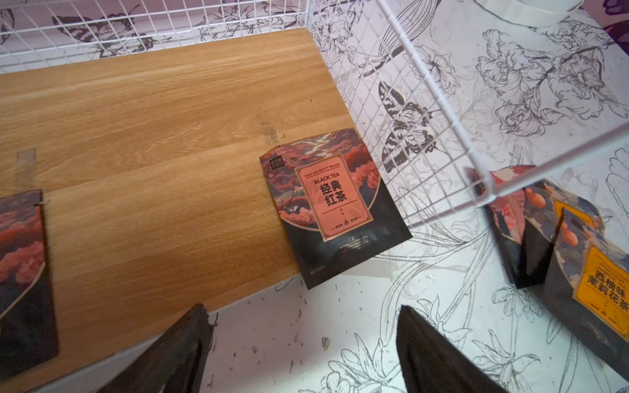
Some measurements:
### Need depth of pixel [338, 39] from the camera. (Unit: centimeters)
approx. 22 cm

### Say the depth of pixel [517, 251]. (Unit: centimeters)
approx. 17 cm

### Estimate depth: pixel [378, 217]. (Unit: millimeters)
approx. 149 mm

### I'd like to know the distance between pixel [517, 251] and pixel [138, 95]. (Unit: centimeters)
approx. 31 cm

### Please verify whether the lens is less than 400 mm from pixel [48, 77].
yes

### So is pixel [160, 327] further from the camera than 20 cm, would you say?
no

